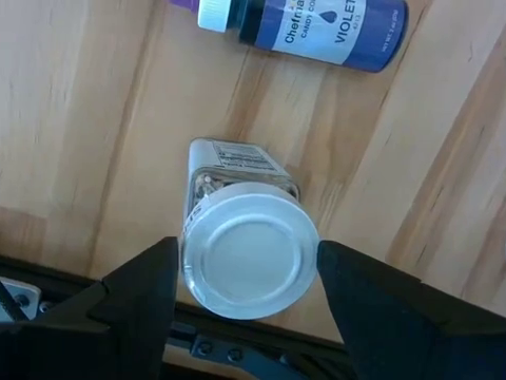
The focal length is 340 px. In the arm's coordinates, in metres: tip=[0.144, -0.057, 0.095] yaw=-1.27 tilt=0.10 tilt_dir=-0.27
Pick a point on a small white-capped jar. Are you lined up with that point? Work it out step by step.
Small white-capped jar: pixel (242, 238)
Spot straight below the gripper: (250, 253)
Error right in the image ≈ -0.004 m
Error up in the image ≈ 0.008 m
Image right, in the arm's axes = (cos(yaw), sin(yaw)) = (cos(-1.27), sin(-1.27)) = (0.296, -0.955)
Image up, in the arm's axes = (-sin(yaw), cos(yaw)) = (0.955, 0.296)
Move = error right × image right + error up × image up = -0.004 × (0.296, -0.955) + 0.008 × (0.955, 0.296) = (0.006, 0.006) m
New position = tip + move = (0.144, -0.057) + (0.006, 0.006) = (0.150, -0.051) m
Distance to move = √(0.006² + 0.006²) = 0.008 m
Lined up (within 0.02 m)? 0.008 < 0.02, so yes
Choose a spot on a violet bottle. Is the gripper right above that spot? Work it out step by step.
Violet bottle: pixel (316, 22)
Spot straight below the gripper: (250, 253)
Error right in the image ≈ 0.033 m
Error up in the image ≈ 0.078 m
Image right, in the arm's axes = (cos(yaw), sin(yaw)) = (cos(-1.27), sin(-1.27)) = (0.296, -0.955)
Image up, in the arm's axes = (-sin(yaw), cos(yaw)) = (0.955, 0.296)
Move = error right × image right + error up × image up = 0.033 × (0.296, -0.955) + 0.078 × (0.955, 0.296) = (0.084, -0.008) m
New position = tip + move = (0.144, -0.057) + (0.084, -0.008) = (0.228, -0.065) m
Distance to move = √(0.084² + (-0.008)²) = 0.084 m
Lined up (within 0.02 m)? 0.084 ≥ 0.02, so no
